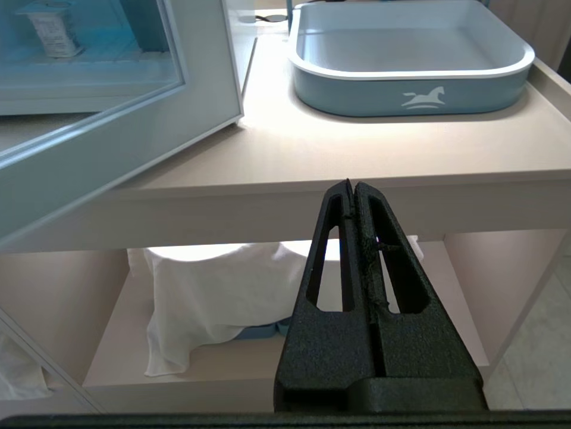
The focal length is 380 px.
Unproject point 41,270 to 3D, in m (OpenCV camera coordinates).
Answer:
(-0.419, 0.097, 0.705)

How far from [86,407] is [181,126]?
2.322 ft

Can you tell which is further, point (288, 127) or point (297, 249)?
point (297, 249)

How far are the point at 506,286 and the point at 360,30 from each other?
552 mm

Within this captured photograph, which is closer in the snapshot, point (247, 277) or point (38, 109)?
point (38, 109)

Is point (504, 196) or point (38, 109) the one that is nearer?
point (504, 196)

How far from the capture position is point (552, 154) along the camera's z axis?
421 millimetres

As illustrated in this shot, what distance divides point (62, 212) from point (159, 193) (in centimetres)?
9.1

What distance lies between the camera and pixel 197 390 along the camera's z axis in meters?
0.81

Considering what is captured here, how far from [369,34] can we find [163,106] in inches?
18.46

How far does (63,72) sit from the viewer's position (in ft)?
1.79

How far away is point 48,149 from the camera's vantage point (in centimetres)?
36.4

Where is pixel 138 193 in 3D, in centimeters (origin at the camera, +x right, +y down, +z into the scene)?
(-15.8, -2.2, 43.5)

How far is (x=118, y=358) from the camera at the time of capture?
0.83m

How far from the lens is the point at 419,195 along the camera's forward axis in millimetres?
430

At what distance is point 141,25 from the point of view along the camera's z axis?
1.814 feet

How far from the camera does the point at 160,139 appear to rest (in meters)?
0.44
